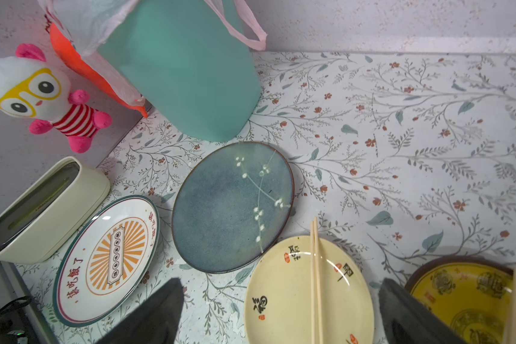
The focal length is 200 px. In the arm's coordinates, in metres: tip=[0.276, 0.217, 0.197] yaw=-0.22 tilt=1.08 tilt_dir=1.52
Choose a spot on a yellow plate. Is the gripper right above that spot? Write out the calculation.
Yellow plate: at (276, 303)
Where the gripper would land: (327, 311)
Gap right in the picture ≈ -0.063 m
Gap up in the picture ≈ 0.008 m
Picture right, in the arm's axes = (cos(yaw), sin(yaw)) = (cos(-0.22), sin(-0.22)) = (0.976, -0.218)
Picture up, in the arm's axes = (-sin(yaw), cos(yaw)) = (0.218, 0.976)
Move = gap right * picture right + gap up * picture up = -0.063 * (0.976, -0.218) + 0.008 * (0.218, 0.976) = (-0.060, 0.022) m
Target = tip + move = (0.276, 0.217) + (-0.060, 0.022) = (0.216, 0.239) m
Distance to move = sqrt((-0.060)^2 + 0.022^2) = 0.064 m
Lined up (within 0.02 m)? 0.064 >= 0.02, so no
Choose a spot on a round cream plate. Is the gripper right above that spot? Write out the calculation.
Round cream plate: at (110, 252)
Where the gripper would land: (327, 311)
Gap right in the picture ≈ -0.380 m
Gap up in the picture ≈ 0.085 m
Picture right, in the arm's axes = (cos(yaw), sin(yaw)) = (cos(-0.22), sin(-0.22)) = (0.976, -0.218)
Picture up, in the arm's axes = (-sin(yaw), cos(yaw)) = (0.218, 0.976)
Move = gap right * picture right + gap up * picture up = -0.380 * (0.976, -0.218) + 0.085 * (0.218, 0.976) = (-0.352, 0.166) m
Target = tip + move = (0.276, 0.217) + (-0.352, 0.166) = (-0.076, 0.383) m
Distance to move = sqrt((-0.352)^2 + 0.166^2) = 0.389 m
Lined up (within 0.02 m)? 0.389 >= 0.02, so no
